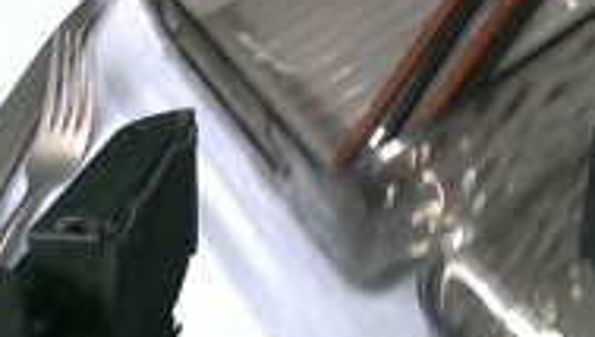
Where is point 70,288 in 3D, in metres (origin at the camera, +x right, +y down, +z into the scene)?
(-0.022, 0.011, 0.068)

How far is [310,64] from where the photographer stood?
0.28 metres

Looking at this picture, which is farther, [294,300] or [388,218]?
[294,300]

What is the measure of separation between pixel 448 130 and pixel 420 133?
11 mm

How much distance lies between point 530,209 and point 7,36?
258 mm

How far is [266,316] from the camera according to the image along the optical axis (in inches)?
8.98

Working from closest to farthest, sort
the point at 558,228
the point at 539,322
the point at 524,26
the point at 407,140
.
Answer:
the point at 407,140 → the point at 558,228 → the point at 539,322 → the point at 524,26

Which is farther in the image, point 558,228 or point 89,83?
point 89,83

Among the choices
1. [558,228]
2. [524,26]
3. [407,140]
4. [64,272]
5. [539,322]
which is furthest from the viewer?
[524,26]

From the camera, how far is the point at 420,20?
0.926 feet

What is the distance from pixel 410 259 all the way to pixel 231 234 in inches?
2.53

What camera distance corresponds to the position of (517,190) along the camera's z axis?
0.776 feet

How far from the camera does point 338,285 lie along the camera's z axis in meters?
0.23

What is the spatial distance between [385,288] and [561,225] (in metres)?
0.06

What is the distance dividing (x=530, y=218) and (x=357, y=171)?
1.69 inches

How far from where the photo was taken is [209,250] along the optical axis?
0.24m

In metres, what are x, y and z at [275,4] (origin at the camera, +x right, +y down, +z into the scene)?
(-0.010, -0.073, 0.301)

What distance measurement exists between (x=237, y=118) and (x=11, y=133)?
0.359 feet

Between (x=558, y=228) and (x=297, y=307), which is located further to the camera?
(x=297, y=307)

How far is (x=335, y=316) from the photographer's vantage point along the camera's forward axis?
0.734ft

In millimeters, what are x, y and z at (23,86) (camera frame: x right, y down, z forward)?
(-116, -35, 292)

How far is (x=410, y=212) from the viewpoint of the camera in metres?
0.19

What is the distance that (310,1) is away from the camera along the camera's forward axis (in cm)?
29.8
